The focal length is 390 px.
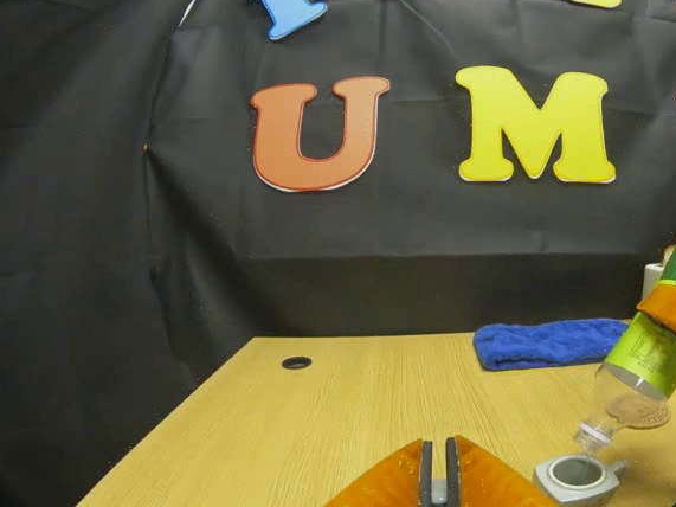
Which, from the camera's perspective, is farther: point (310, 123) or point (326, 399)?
point (310, 123)

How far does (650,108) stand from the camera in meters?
0.566

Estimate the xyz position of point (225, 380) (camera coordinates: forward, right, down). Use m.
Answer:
(0.550, -0.187, 0.217)

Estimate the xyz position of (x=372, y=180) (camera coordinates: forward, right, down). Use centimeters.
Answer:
(72.6, 6.2, -16.1)

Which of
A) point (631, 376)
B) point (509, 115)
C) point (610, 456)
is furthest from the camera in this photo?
point (509, 115)

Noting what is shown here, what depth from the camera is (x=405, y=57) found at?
716mm

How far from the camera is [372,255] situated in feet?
2.365

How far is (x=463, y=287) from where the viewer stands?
686 millimetres

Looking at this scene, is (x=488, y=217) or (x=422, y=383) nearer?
(x=422, y=383)

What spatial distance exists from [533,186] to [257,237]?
562 mm

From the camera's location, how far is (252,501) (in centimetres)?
26.2

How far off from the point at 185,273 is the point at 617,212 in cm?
93.3

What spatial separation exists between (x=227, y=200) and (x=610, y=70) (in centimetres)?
89.9

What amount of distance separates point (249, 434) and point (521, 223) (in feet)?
2.011

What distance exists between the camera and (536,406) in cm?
38.0

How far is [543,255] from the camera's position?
0.645m

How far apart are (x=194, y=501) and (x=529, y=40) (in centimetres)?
102.9

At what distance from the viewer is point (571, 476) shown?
0.196 meters

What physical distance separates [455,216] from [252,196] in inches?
16.28

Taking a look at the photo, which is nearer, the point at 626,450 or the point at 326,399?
the point at 626,450

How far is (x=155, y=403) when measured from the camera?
713mm

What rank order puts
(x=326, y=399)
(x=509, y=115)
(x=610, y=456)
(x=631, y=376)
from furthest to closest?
(x=509, y=115)
(x=326, y=399)
(x=610, y=456)
(x=631, y=376)

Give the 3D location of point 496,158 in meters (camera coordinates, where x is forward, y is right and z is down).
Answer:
(0.669, 0.297, -0.218)
